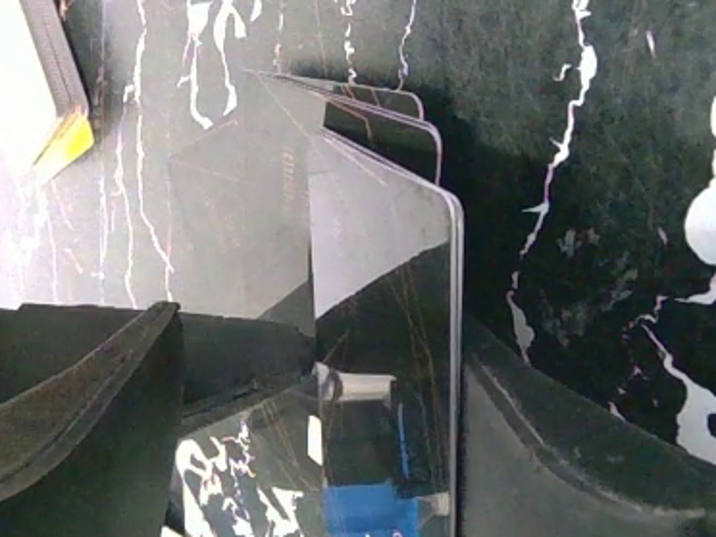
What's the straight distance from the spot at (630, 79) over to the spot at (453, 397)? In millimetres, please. 51 millimetres
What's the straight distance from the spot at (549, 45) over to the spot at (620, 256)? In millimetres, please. 32 millimetres
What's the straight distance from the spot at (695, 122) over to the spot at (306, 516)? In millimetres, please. 142 millimetres
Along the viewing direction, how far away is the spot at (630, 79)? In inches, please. 4.5 inches
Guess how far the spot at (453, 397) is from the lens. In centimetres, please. 12.5 centimetres
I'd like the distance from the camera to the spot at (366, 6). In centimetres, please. 14.7 centimetres
